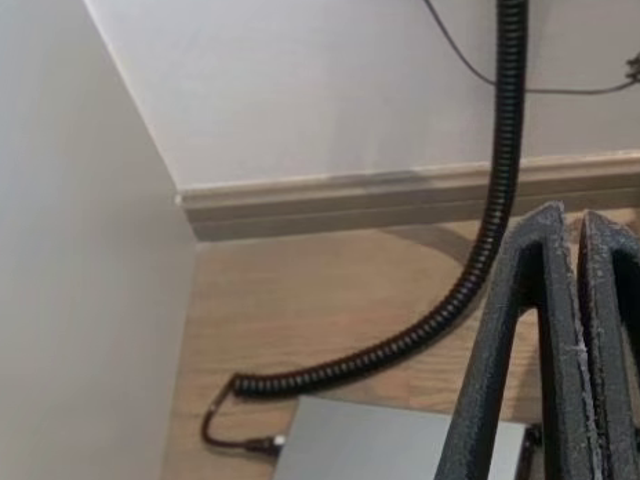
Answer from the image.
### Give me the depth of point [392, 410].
around 79 centimeters

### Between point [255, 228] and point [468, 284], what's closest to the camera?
point [468, 284]

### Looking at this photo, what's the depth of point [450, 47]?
around 84 centimeters

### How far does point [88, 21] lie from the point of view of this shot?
around 84 centimeters

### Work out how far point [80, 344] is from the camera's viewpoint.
around 75 centimeters

